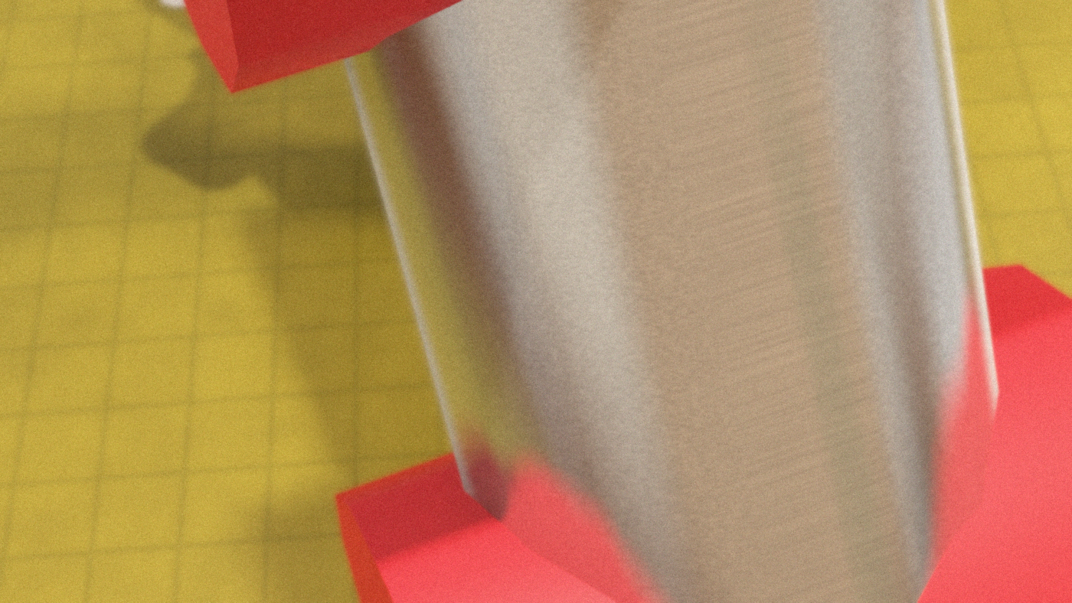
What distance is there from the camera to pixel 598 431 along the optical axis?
0.243 meters

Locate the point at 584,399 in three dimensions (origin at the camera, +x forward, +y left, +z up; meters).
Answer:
(0.241, -0.006, -0.013)

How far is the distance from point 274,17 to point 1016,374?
130 mm

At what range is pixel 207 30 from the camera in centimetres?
23.9

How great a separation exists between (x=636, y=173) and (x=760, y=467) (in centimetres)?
4.4

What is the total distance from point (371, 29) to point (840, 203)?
62 millimetres

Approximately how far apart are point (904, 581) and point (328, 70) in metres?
0.422

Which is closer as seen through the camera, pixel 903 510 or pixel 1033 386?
pixel 903 510

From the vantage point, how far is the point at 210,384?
0.559 metres

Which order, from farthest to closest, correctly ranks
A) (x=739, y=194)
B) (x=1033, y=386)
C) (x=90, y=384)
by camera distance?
(x=90, y=384) → (x=1033, y=386) → (x=739, y=194)

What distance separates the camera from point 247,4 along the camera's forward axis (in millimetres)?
203

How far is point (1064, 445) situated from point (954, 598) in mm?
30

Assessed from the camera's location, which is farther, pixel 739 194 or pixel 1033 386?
pixel 1033 386

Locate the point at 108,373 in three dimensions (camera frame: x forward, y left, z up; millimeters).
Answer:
(564, 130, -22)

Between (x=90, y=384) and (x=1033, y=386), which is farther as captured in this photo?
(x=90, y=384)

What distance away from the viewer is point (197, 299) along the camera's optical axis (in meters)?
0.580

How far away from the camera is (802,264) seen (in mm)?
233

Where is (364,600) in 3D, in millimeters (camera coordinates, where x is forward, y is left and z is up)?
(320, 30, -52)

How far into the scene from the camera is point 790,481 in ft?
0.800

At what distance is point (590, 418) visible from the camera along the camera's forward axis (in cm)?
24.2

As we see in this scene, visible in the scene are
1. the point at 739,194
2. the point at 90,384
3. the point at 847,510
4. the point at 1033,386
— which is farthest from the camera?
the point at 90,384

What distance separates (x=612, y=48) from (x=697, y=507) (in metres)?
0.064

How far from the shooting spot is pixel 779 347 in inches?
9.30
